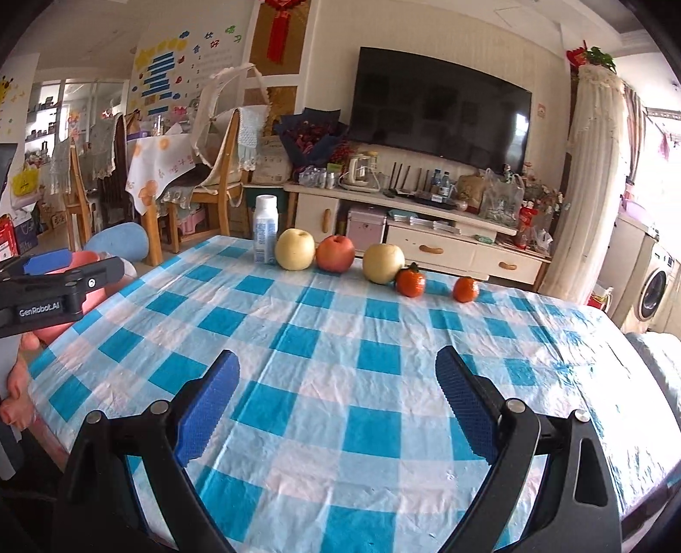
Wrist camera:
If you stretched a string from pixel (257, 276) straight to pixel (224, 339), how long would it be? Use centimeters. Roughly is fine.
Approximately 18 cm.

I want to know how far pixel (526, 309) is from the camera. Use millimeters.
Approximately 479 mm.

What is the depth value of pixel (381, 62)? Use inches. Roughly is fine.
Approximately 50 in.

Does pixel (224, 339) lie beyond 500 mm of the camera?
No.

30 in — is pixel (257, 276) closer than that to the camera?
Yes.

